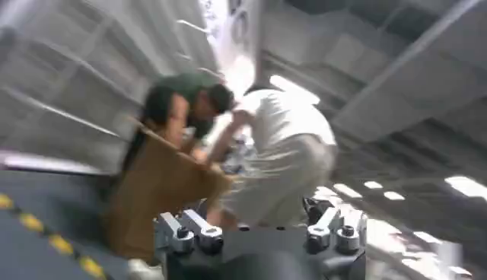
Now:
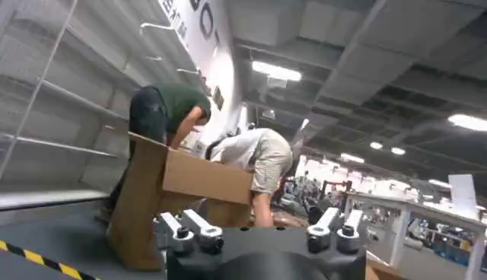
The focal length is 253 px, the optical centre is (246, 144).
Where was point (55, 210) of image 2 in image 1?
[58, 179]
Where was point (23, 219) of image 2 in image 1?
[28, 181]
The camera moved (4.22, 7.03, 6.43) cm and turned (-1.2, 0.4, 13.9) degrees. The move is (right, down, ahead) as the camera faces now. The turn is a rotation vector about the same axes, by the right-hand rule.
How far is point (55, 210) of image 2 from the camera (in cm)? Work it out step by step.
In image 1: (58, 179)
Lens distortion: small
Without the rotation = (58, 179) rotated by (1.2, -0.4, -13.9) degrees = (69, 218)
Disparity in x = 69 - 55 = 14 px
Pixels from centre = 69 - 246 = -177 px
Depth = (focal length * move right - pixels from centre * move ahead) / disparity = (253 * 4.22 - (-177) * 6.43) / 14 = (1067.66 - (-1138.11)) / 14 = 2205.77 / 14 = 157.6 cm
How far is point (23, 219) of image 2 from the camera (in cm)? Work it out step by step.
In image 1: (28, 181)
Lens distortion: small
Without the rotation = (28, 181) rotated by (1.2, -0.4, -13.9) degrees = (41, 227)
Disparity in x = 41 - 23 = 18 px
Pixels from centre = 41 - 246 = -205 px
Depth = (focal length * move right - pixels from centre * move ahead) / disparity = (253 * 4.22 - (-205) * 6.43) / 18 = (1067.66 - (-1318.15)) / 18 = 2385.81 / 18 = 132.5 cm
